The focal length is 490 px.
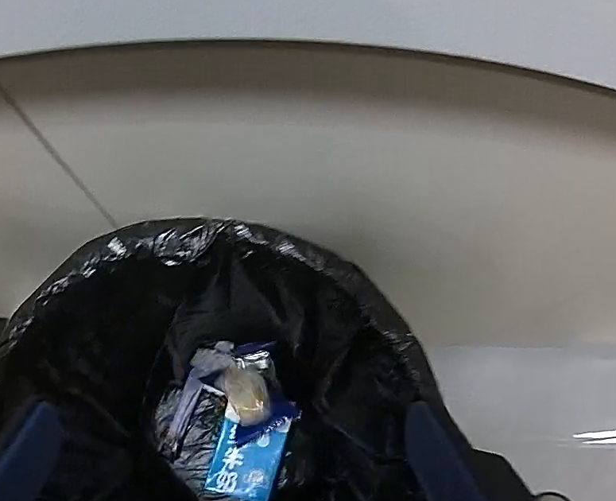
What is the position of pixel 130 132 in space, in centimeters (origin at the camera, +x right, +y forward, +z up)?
(-7.1, 18.5, 4.9)

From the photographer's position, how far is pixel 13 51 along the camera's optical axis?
0.347ft

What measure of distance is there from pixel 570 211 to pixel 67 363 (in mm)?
323

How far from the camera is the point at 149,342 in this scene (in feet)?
1.11

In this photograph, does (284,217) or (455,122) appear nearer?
(455,122)

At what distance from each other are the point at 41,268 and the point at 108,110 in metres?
0.29

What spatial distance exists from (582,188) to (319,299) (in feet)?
0.54

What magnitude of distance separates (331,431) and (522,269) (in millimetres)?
202

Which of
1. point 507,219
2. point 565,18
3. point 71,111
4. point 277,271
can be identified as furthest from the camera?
point 277,271

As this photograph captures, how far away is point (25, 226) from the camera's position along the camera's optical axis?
0.969 feet

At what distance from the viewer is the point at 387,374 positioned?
0.28 meters

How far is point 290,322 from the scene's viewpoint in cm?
34.8

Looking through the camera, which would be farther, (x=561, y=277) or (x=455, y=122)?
(x=561, y=277)

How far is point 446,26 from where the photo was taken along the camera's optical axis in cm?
10.1

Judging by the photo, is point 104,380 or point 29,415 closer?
point 29,415

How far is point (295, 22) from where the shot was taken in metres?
0.10

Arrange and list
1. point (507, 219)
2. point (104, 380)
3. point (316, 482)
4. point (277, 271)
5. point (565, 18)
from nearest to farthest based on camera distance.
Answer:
point (565, 18) < point (507, 219) < point (277, 271) < point (104, 380) < point (316, 482)

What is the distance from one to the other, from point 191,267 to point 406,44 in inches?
7.99

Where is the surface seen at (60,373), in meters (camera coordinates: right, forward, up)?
(-0.166, 0.293, -0.083)

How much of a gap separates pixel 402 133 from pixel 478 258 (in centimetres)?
16.4

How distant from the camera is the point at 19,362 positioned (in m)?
0.26

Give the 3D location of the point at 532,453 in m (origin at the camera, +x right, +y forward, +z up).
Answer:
(0.468, 0.859, -0.398)

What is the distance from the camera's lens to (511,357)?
2.966 ft
